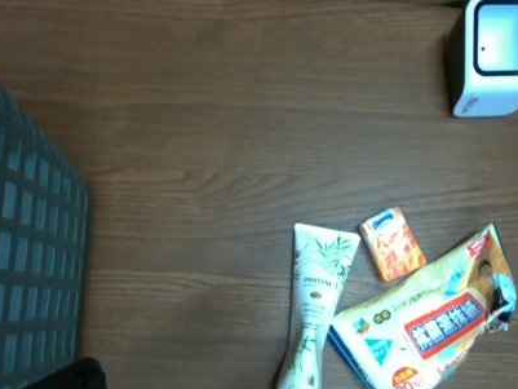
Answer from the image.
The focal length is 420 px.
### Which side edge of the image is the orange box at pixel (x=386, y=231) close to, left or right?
right

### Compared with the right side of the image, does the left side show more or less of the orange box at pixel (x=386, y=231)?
less

